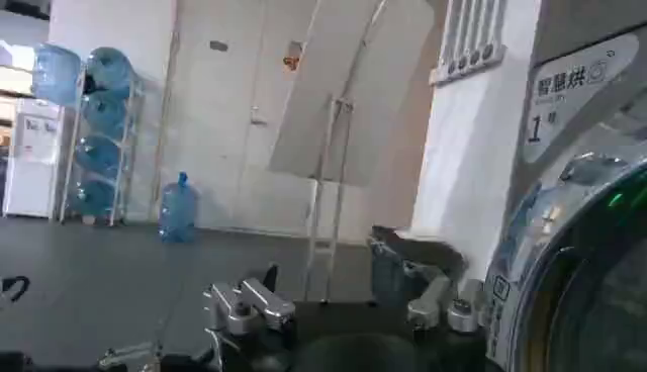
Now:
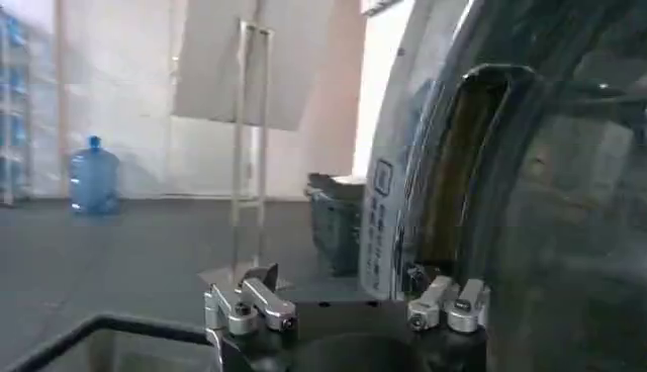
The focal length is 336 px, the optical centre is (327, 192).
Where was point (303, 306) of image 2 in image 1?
on the gripper
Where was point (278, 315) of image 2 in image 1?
on the gripper
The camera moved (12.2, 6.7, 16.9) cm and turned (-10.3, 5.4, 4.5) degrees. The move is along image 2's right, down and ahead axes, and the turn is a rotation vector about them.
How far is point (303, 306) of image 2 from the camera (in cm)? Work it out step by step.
In image 1: it moves with the camera, so can't triangulate
Estimated depth ~ 13.9 cm
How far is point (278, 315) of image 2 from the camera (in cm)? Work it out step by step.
In image 1: it moves with the camera, so can't triangulate
Estimated depth ~ 11.7 cm
